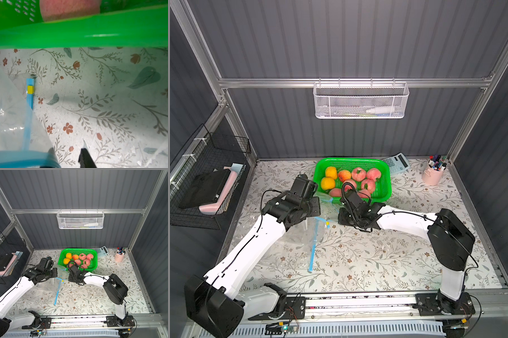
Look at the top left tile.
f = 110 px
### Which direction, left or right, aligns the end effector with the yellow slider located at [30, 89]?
Going by the photo, left.

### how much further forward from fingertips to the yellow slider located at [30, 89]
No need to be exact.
12 centimetres in the pointing direction.

